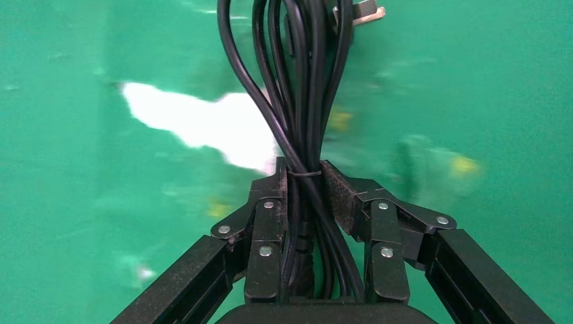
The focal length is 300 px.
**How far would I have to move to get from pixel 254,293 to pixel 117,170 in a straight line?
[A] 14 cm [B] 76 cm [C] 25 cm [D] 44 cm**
A

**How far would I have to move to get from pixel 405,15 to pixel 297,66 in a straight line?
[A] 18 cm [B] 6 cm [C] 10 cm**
B

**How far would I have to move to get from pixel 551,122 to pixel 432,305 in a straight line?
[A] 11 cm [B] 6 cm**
A

